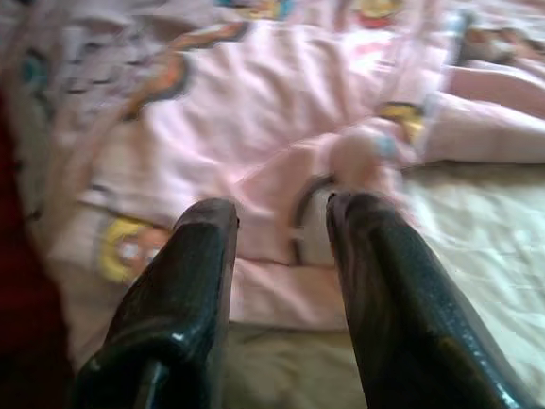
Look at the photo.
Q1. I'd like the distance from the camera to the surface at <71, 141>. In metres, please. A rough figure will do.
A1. 0.38 metres.

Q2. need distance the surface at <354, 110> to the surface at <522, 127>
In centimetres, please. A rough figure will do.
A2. 15 centimetres.

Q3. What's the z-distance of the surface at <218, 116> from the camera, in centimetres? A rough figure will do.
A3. 30 centimetres.

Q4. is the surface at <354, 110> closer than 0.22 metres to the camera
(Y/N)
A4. N.

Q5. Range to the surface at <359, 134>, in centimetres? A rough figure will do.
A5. 26 centimetres.

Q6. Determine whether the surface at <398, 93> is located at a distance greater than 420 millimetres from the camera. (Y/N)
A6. N.

